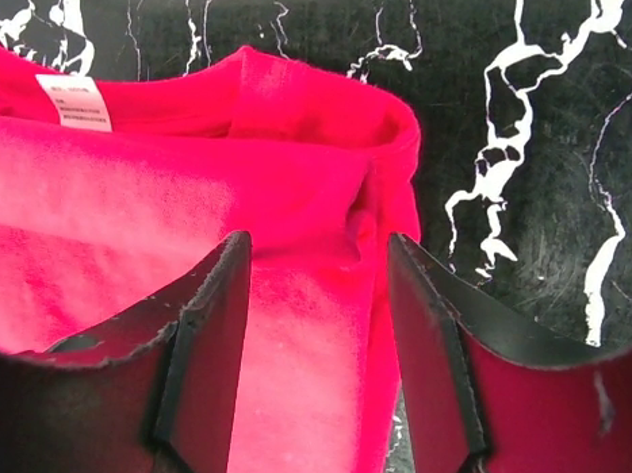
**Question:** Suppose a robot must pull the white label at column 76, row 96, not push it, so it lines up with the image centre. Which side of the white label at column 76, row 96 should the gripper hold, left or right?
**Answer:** right

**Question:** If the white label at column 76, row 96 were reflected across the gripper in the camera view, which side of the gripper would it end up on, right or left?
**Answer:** right

